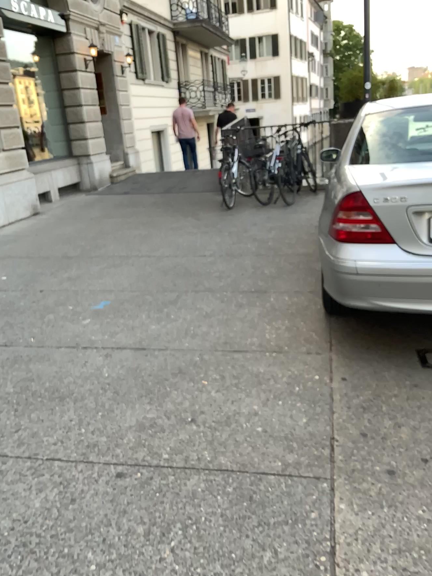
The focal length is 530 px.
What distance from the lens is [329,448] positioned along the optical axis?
2.26m

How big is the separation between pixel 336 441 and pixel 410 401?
523 millimetres

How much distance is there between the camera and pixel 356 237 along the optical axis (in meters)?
2.78

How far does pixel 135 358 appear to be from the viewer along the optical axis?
3.25 m

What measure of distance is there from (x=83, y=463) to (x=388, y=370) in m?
1.66

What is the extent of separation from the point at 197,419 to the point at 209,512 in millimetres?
634

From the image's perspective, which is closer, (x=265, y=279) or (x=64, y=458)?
(x=64, y=458)

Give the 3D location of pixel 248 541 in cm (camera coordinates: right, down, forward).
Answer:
(11, 86, 180)

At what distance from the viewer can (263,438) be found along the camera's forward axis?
236 cm

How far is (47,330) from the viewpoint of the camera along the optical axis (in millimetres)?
3745

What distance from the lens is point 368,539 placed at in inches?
70.1

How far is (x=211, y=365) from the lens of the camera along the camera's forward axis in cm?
310

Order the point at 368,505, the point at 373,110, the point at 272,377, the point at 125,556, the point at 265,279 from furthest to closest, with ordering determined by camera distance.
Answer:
the point at 265,279
the point at 373,110
the point at 272,377
the point at 368,505
the point at 125,556

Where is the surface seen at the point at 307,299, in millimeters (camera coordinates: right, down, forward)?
(699, 85, 4036)

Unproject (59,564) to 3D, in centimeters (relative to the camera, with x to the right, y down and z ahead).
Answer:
(-52, 92, 178)

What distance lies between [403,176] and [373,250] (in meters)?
0.40

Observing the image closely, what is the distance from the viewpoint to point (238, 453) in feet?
7.45

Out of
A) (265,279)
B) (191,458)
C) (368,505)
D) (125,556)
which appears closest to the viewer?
(125,556)

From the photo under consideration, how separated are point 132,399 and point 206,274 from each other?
7.04 feet

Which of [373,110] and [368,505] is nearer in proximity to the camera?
[368,505]

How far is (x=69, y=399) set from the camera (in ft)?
9.19

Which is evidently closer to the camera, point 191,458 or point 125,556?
point 125,556

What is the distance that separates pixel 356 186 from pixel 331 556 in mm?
1768
